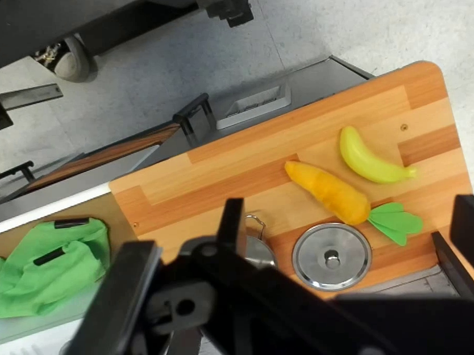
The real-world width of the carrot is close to 34 mm.
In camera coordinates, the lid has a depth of 459 mm.
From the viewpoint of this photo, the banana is 418 mm away.
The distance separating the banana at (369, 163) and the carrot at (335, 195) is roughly 52 mm.
